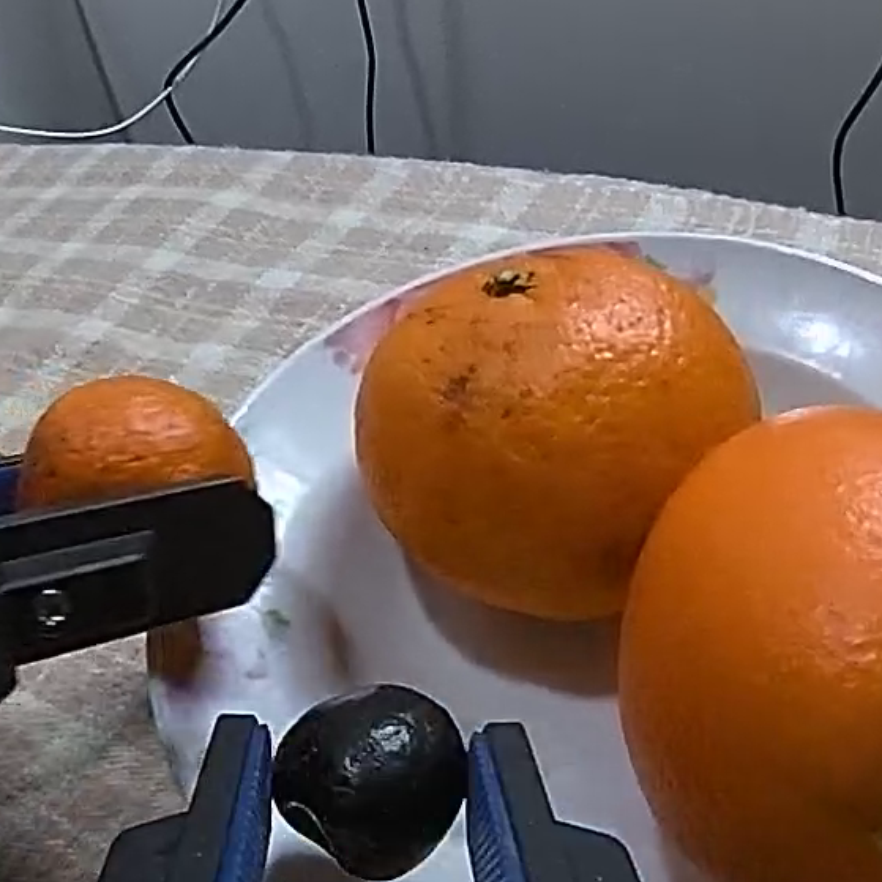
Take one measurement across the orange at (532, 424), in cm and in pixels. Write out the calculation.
Actual size: about 6.7 cm
Opposite edges: (426, 572), (651, 260)
Size in the image = sqrt((651 - 426)^2 + (572 - 260)^2) = 385 px
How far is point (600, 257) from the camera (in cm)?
16.6
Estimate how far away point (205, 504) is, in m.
0.130
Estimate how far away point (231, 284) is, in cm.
30.0
